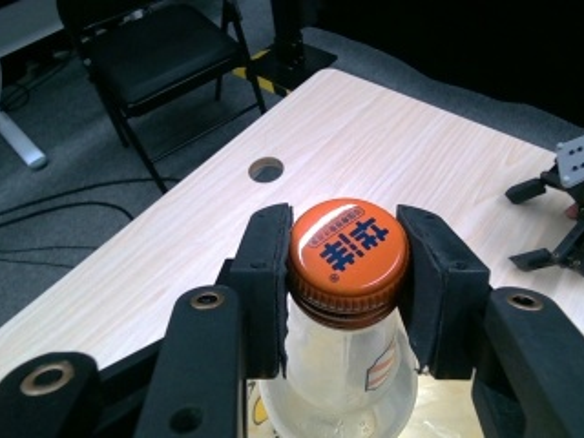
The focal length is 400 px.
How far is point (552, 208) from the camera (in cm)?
47.7
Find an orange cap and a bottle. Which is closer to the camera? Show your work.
Orange cap: pixel (349, 254), depth ≈ 8.9 cm
Bottle: pixel (345, 393), depth ≈ 11.3 cm
Depths: 8.9 < 11.3
Answer: orange cap
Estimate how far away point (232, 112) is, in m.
1.57
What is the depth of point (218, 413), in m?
0.05
